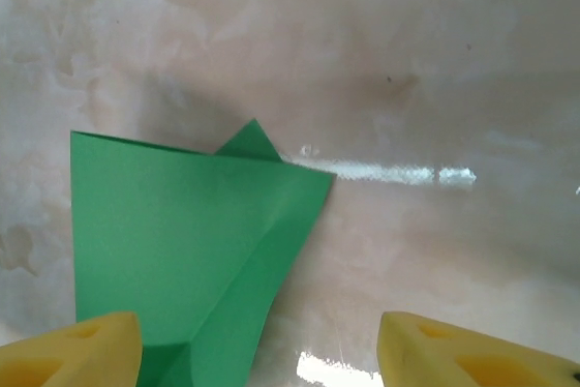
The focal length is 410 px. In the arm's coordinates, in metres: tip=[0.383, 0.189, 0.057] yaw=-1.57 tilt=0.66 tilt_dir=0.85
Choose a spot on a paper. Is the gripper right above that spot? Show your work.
Paper: pixel (180, 244)
Going straight down, the gripper lands at: (330, 280)
Error right in the image ≈ -0.060 m
Error up in the image ≈ 0.007 m
Image right, in the arm's axes = (cos(yaw), sin(yaw)) = (cos(-1.57), sin(-1.57)) = (0.001, -1.000)
Image up, in the arm's axes = (-sin(yaw), cos(yaw)) = (1.000, 0.001)
Move = error right · image right + error up · image up = -0.060 · (0.001, -1.000) + 0.007 · (1.000, 0.001) = (0.007, 0.060) m
New position = tip + move = (0.383, 0.189) + (0.007, 0.060) = (0.390, 0.249) m
Length of the move = √(0.007² + 0.060²) = 0.060 m
Lined up (within 0.02 m)? 0.060 ≥ 0.02, so no
